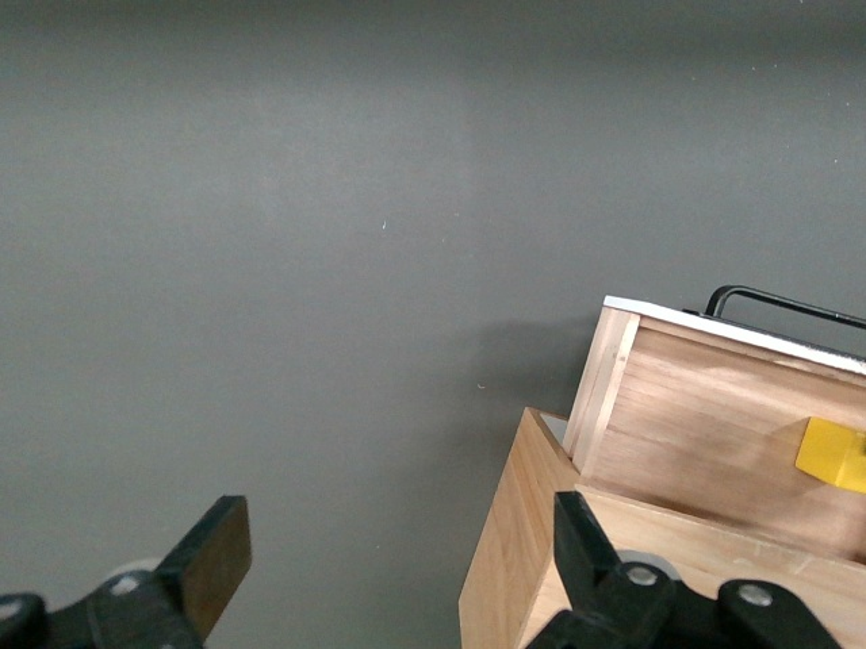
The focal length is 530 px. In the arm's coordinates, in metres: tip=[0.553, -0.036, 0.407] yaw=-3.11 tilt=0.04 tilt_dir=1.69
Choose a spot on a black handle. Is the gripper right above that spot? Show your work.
Black handle: at (720, 296)
Where the gripper would land: (426, 339)
Gap right in the image ≈ 0.238 m
Gap up in the image ≈ 0.052 m
Image right, in the arm's axes = (cos(yaw), sin(yaw)) = (cos(-3.11), sin(-3.11)) = (-1.000, -0.032)
Image up, in the arm's axes = (-sin(yaw), cos(yaw)) = (0.032, -1.000)
Move = gap right × image right + gap up × image up = 0.238 × (-1.000, -0.032) + 0.052 × (0.032, -1.000) = (-0.236, -0.060) m
Target = tip + move = (0.553, -0.036) + (-0.236, -0.060) = (0.317, -0.096) m
Distance to move = √((-0.236)² + (-0.060)²) = 0.244 m
Lined up (within 0.02 m)? 0.244 ≥ 0.02, so no
